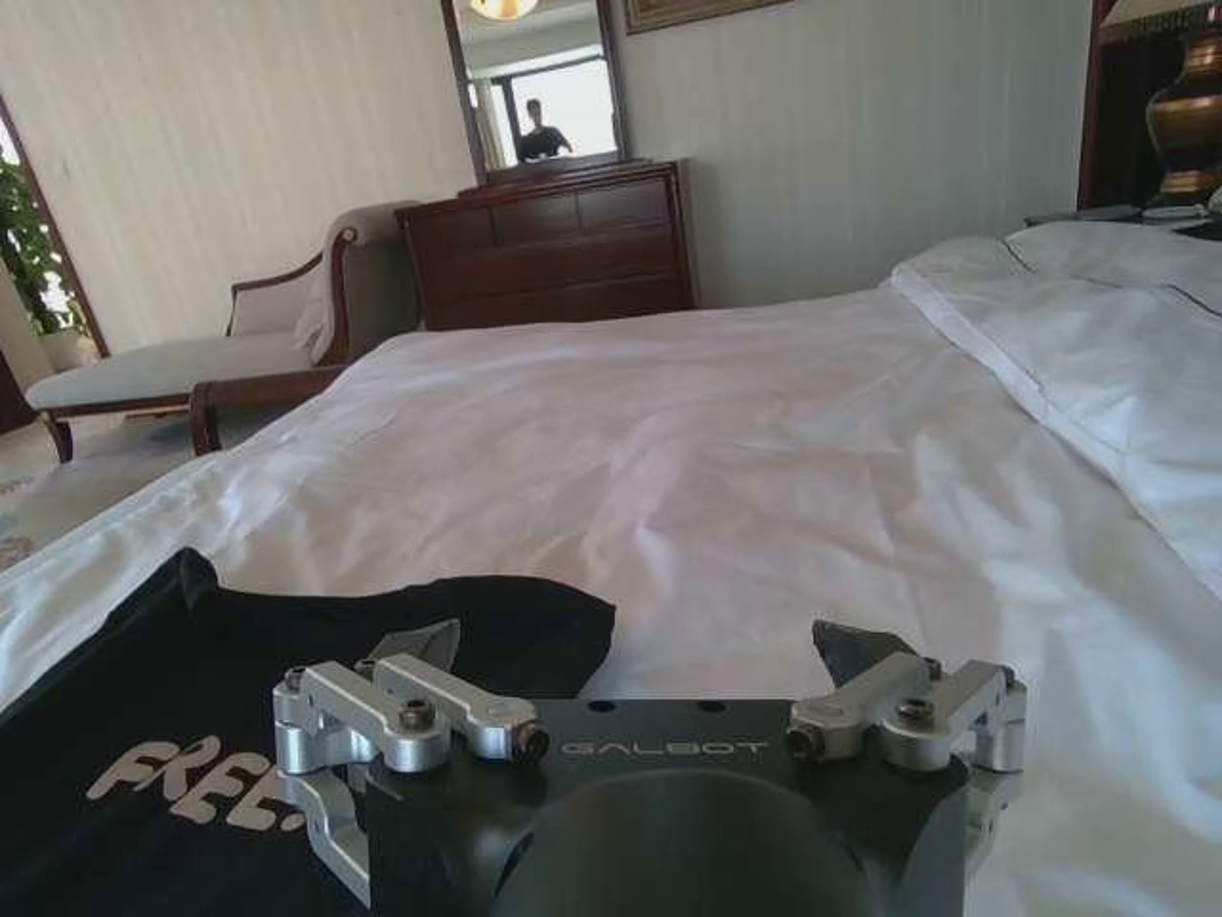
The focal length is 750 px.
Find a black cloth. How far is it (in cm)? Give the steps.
Position in the image: (541, 144)
Edge pixels: (520, 146), (565, 139)
Apparent size = sqrt((565 - 520)^2 + (146 - 139)^2) = 46 px
Real size: about 20.5 cm
Depth = focal length * real size / apparent size = 750 * 20.5 / 46 = 334.2 cm
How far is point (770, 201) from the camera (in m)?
3.25
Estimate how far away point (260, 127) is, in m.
3.53
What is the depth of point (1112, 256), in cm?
115.1
